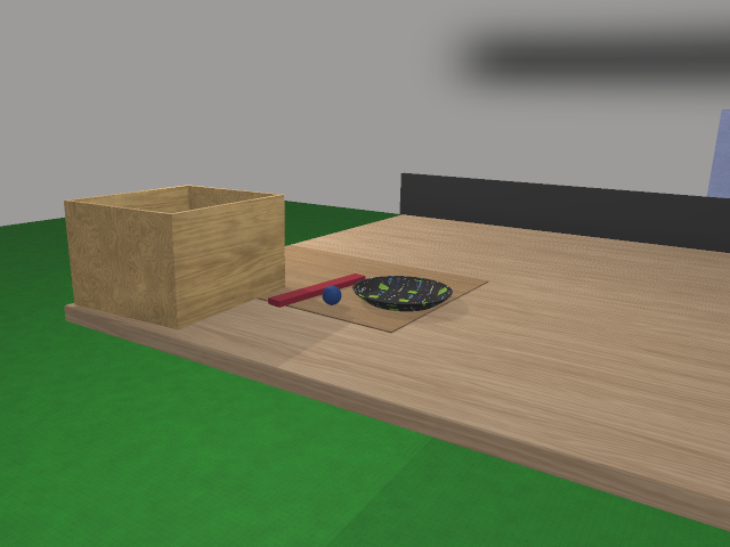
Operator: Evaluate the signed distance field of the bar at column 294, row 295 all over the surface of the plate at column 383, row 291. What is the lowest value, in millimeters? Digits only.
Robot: 38
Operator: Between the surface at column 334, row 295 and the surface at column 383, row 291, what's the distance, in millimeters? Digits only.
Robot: 122
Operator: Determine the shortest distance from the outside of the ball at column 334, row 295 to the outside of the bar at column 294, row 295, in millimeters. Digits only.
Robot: 35
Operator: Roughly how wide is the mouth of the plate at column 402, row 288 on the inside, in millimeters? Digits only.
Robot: 163
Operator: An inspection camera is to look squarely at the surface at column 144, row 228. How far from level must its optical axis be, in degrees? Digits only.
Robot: 0
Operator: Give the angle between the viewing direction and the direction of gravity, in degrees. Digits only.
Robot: 75
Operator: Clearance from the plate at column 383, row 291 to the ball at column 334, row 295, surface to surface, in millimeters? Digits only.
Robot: 22
